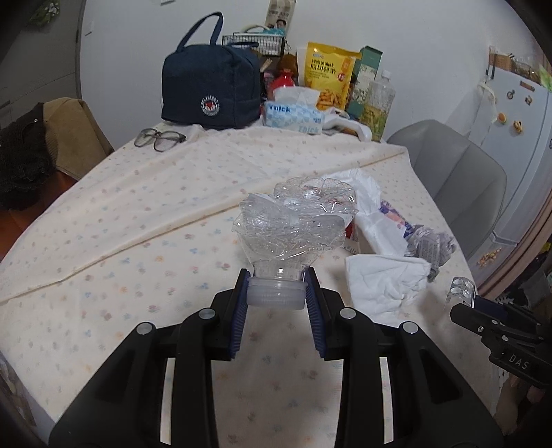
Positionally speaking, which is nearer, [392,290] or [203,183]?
[392,290]

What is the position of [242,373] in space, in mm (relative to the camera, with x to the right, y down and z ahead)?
(-24, 111, 124)

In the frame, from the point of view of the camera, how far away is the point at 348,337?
0.07 meters

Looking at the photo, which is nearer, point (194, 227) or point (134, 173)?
point (194, 227)

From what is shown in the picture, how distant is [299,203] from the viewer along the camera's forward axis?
12.7 cm

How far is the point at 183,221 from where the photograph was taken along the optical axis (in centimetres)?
21.7

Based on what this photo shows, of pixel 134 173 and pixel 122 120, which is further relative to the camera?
pixel 122 120

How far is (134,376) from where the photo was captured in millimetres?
39

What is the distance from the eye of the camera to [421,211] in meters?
0.32

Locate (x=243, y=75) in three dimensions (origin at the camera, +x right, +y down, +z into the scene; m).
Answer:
(-0.066, -0.298, 0.356)

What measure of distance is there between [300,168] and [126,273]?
0.28 meters

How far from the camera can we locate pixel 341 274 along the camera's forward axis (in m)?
0.20

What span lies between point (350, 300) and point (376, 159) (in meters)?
0.37

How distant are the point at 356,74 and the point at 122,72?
1302mm

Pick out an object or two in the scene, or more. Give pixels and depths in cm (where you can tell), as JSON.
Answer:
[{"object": "snack bag", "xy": [328, 75], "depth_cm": 63.5}, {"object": "navy bag", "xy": [210, 92], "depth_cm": 35.2}, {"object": "crushed clear plastic bottle", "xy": [297, 223]}, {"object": "mask", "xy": [373, 210], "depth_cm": 20.2}, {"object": "floral cloth", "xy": [155, 213], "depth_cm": 22.2}, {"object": "tissue box", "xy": [293, 113], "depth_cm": 43.8}]

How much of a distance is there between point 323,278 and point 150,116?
4.245 ft

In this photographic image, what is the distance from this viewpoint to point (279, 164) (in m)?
0.34

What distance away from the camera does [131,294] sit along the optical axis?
149 millimetres
